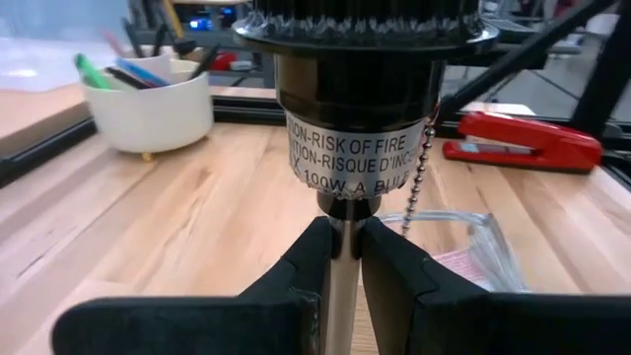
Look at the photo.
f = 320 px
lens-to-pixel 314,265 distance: 2.8 in
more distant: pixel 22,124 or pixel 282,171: Pixel 22,124
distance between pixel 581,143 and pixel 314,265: 17.3 in
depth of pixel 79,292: 9.6 in
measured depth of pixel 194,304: 1.4 in
